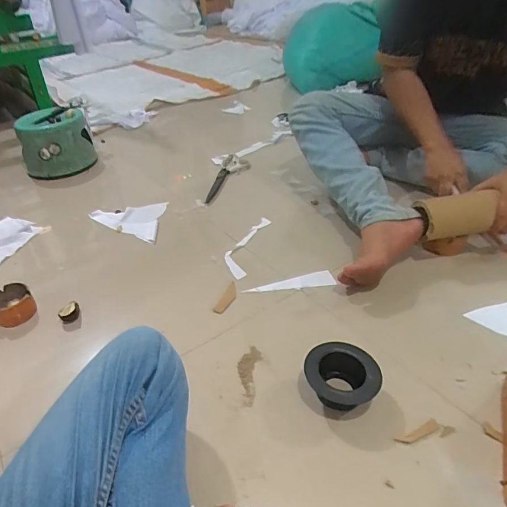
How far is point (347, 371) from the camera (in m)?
0.574
